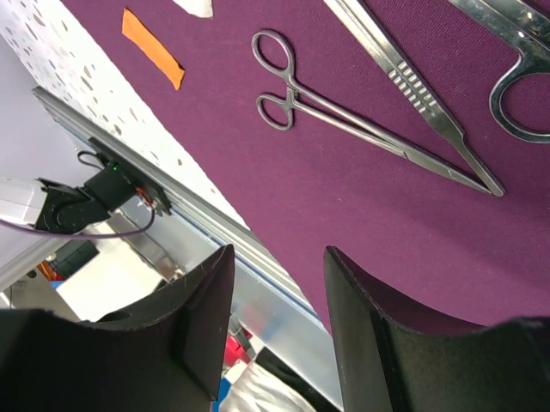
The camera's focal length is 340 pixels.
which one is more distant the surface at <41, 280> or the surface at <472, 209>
surface at <41, 280>
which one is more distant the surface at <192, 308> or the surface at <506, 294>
surface at <506, 294>
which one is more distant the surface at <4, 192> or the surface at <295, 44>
surface at <4, 192>
